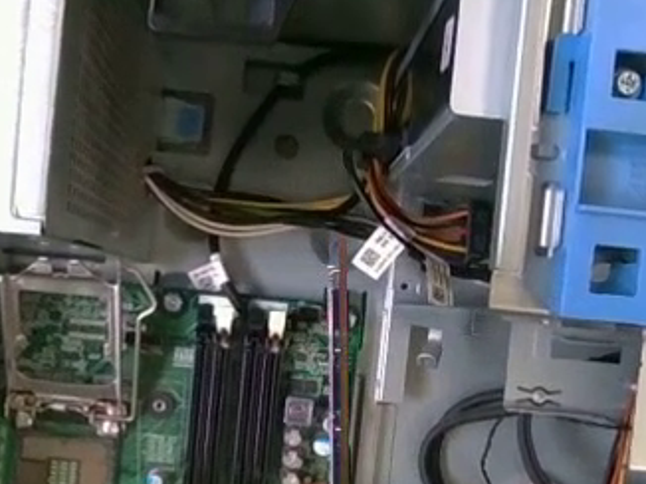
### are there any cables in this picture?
yes, several

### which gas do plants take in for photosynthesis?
carbon dioxide

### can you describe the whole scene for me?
this is a close view into an opened computer case with grey metal panels. a green motherboard with black memory slots sits at the lower left, and a blue plastic frame is on the right. bundles of black, yellow and orange wires run across the middle, with white labels attached to some of them.

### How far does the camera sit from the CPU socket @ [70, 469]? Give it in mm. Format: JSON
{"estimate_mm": 313}

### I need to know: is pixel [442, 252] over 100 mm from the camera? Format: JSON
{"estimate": true}

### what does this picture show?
it shows the inside of an open desktop computer case, with a green circuit board, bundled wires and a blue plastic part.

